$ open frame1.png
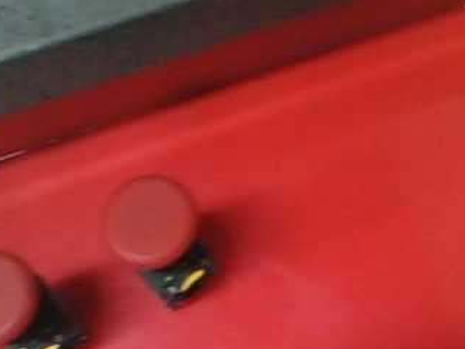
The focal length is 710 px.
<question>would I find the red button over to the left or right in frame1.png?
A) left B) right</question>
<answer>A</answer>
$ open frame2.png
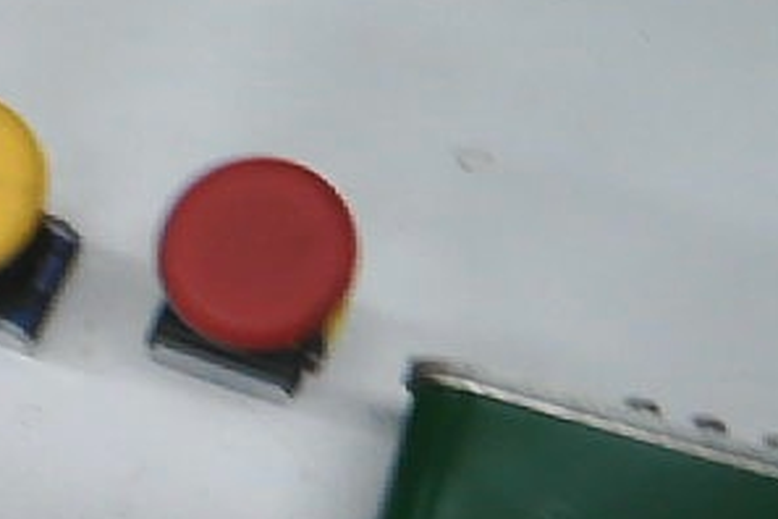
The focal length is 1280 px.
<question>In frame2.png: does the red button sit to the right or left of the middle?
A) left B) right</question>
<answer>A</answer>
